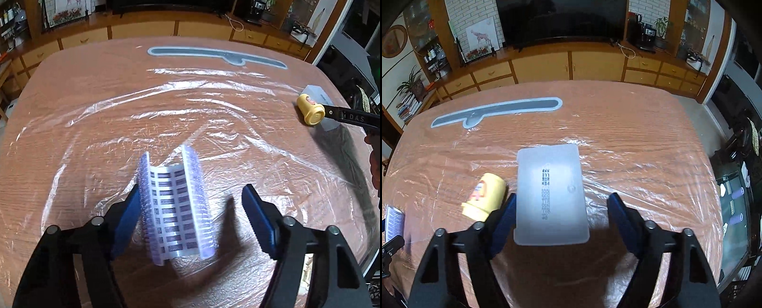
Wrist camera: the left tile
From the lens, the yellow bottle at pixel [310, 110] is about 18.1 cm away.
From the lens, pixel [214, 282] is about 9.8 cm away.
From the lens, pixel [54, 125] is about 13.5 cm away.
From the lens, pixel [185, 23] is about 115.0 cm away.
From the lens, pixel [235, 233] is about 11.8 cm away.
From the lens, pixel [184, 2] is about 109.7 cm away.
